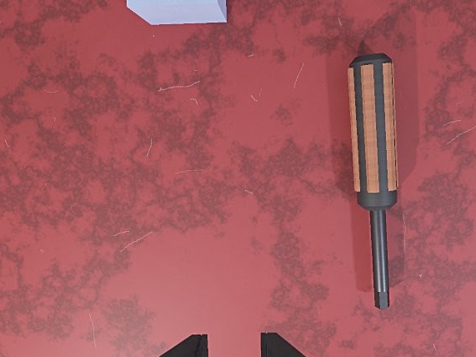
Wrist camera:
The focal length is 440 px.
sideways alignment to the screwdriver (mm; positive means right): 63
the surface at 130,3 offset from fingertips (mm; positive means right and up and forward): (-45, 121, 57)
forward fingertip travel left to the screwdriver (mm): 73
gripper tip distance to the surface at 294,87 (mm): 133
